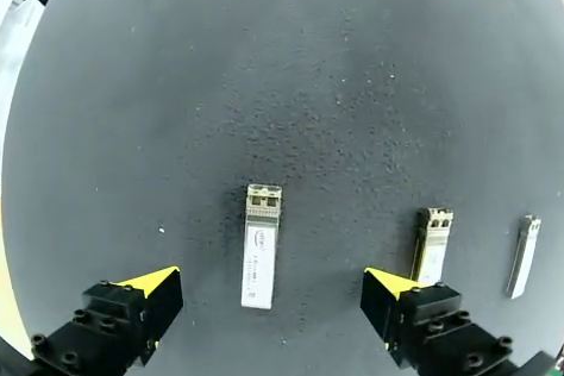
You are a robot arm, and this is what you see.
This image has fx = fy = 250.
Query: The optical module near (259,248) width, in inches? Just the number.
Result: 0.5
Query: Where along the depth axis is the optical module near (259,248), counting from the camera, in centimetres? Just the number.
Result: 10.5
